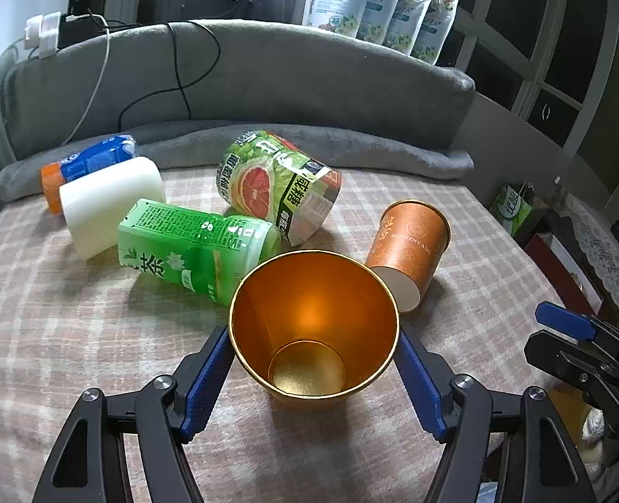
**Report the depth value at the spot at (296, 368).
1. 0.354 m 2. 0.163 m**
2

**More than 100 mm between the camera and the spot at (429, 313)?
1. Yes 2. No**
1

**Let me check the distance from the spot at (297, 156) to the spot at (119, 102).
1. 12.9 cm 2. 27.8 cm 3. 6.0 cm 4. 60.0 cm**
2

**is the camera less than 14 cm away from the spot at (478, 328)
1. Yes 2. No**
2

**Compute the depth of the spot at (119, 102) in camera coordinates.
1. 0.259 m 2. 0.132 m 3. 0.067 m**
1

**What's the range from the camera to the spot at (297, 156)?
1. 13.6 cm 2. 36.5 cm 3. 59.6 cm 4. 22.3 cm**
4

